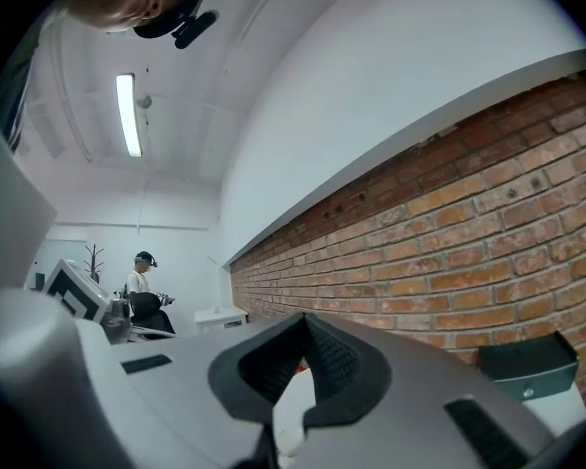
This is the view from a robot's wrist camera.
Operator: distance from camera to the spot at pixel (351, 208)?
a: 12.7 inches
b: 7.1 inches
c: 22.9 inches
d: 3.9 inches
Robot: c
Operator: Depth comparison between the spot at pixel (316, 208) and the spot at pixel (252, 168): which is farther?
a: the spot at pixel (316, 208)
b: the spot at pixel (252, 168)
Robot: b
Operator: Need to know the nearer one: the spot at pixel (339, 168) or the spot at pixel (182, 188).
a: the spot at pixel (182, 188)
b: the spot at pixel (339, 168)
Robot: b
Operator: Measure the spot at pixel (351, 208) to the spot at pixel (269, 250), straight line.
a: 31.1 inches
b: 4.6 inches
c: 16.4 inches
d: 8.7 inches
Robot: a
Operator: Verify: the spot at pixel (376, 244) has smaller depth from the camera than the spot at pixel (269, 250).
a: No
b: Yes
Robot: b
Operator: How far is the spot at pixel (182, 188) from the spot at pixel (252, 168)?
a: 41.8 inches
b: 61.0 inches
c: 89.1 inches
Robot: c
